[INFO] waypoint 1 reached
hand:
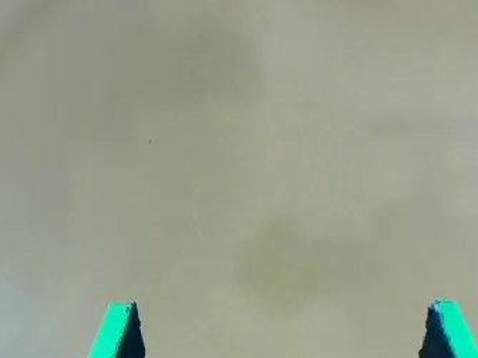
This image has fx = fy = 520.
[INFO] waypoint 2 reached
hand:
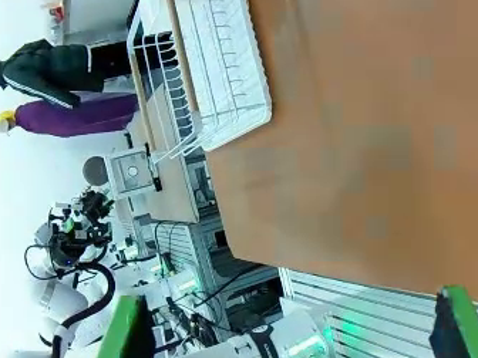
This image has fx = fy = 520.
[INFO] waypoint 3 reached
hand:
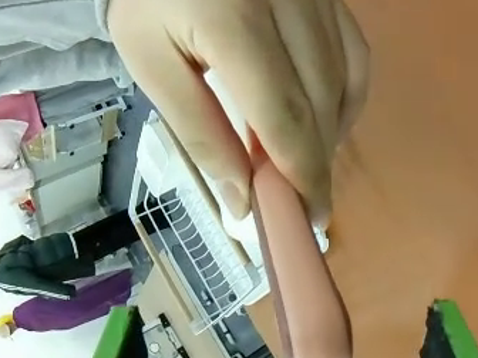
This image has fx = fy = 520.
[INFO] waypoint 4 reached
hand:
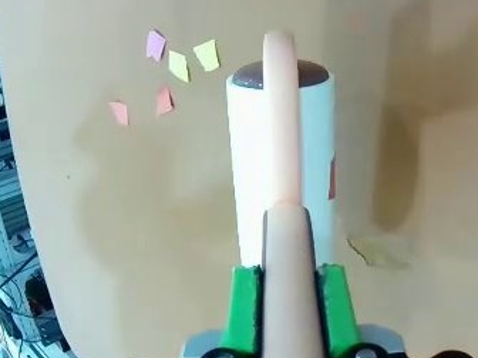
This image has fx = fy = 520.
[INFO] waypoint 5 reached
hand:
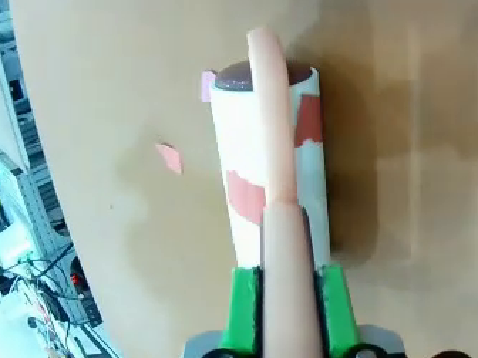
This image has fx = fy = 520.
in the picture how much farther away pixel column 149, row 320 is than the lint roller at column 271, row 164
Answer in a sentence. Seen from the camera, pixel column 149, row 320 lies further off than the lint roller at column 271, row 164 by about 34.3 cm.
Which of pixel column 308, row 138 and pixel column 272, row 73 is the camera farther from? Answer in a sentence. Given pixel column 308, row 138 and pixel column 272, row 73, the farther one from the lens is pixel column 308, row 138.
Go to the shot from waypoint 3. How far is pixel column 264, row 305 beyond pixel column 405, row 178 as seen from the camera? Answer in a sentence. Relative to the camera, pixel column 264, row 305 is deeper than pixel column 405, row 178 by 45.6 cm.
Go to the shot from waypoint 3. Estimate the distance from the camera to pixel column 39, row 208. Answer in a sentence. The estimated depth of pixel column 39, row 208 from the camera is 449.3 cm.
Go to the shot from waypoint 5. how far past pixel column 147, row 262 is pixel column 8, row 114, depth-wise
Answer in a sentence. The camera's distance to pixel column 8, row 114 is greater than its distance to pixel column 147, row 262 by 91.0 cm.
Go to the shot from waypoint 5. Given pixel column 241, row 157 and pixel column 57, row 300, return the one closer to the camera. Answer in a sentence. The nearer to the camera, of pixel column 241, row 157 and pixel column 57, row 300, is pixel column 241, row 157.
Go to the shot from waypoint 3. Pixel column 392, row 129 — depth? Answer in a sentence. The photo places pixel column 392, row 129 at a depth of 54.8 cm.
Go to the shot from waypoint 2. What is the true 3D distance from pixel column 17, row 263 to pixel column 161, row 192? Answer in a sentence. distance from pixel column 17, row 263 to pixel column 161, row 192 is roughly 313.8 cm
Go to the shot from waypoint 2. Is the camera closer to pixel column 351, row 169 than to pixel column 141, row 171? yes
